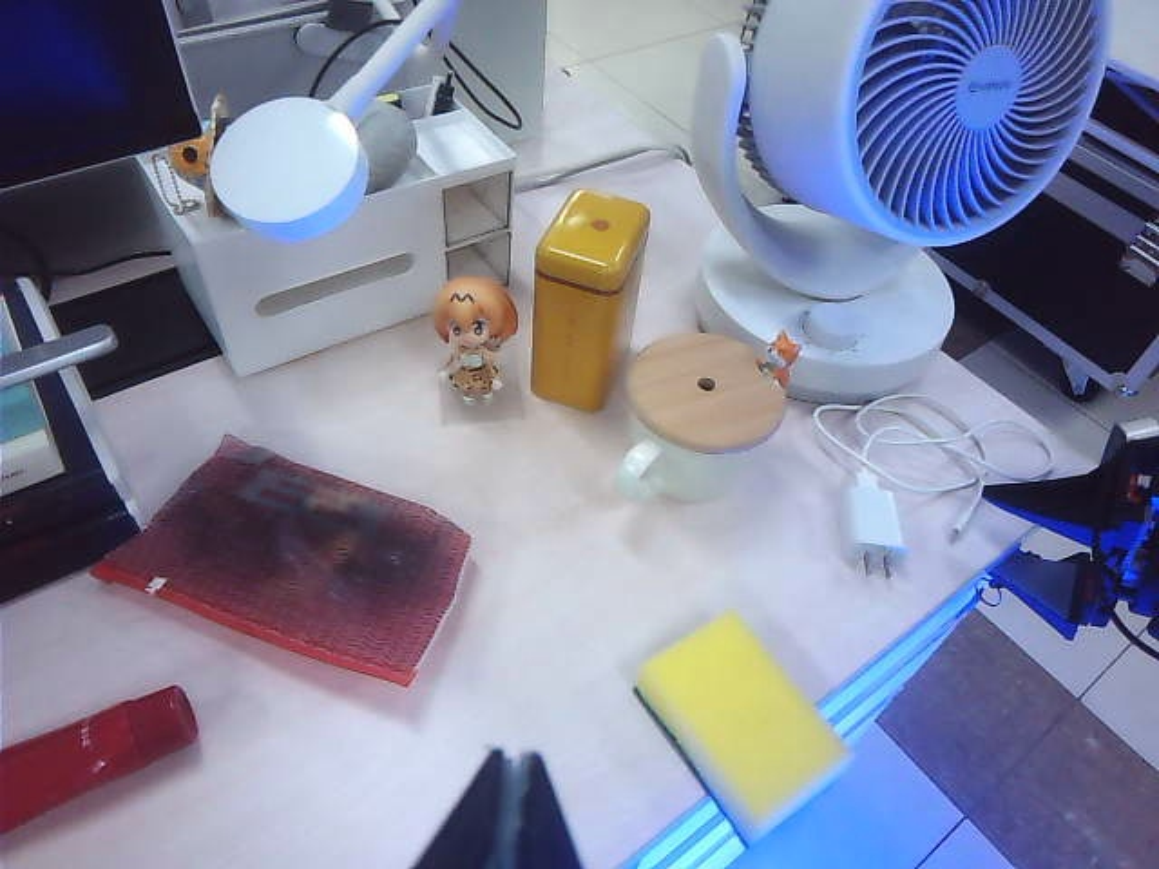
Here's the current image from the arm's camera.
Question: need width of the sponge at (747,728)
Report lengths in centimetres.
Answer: 7.1 cm

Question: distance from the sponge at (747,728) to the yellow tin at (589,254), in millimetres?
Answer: 298 mm

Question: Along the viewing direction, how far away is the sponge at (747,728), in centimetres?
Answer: 43.8 cm

